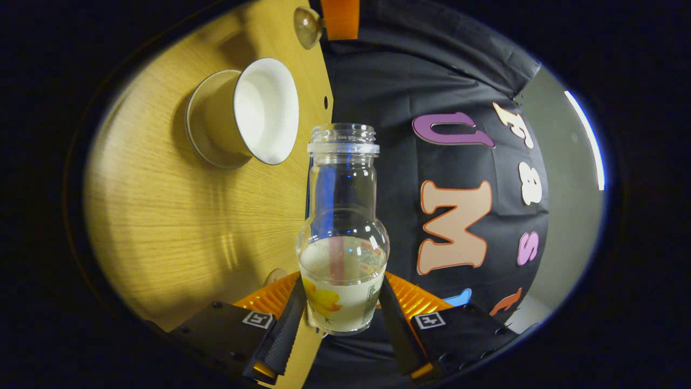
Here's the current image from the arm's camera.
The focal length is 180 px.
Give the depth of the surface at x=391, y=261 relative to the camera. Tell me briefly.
Approximately 0.460 meters.

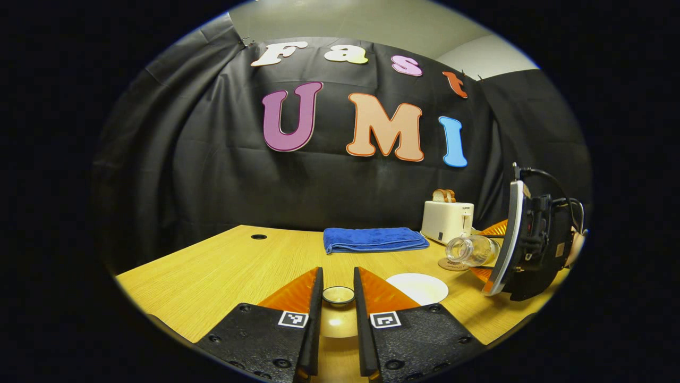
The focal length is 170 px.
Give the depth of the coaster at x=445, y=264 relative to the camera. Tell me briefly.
Approximately 0.306 meters.

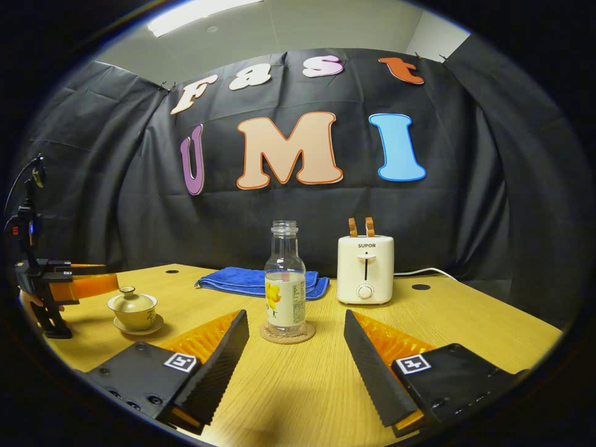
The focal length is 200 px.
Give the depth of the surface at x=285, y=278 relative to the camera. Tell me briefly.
Approximately 0.225 meters.

